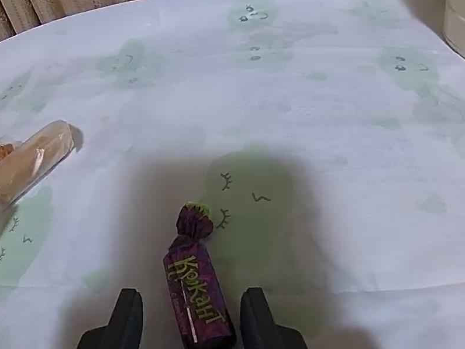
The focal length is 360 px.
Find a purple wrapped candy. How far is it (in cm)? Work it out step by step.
Location: (191, 273)
Opposite edges: (172, 308), (223, 297)
Size in pixels = sqrt((223 - 172)^2 + (308 - 297)^2) = 52 px
Physical size ≈ 1.8 cm
Distance from the camera = focal length * physical size / size in pixels = 360 * 1.8 / 52 = 12.5 cm
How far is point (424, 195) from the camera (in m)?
0.139
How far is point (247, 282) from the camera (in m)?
0.136
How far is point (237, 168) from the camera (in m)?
0.175
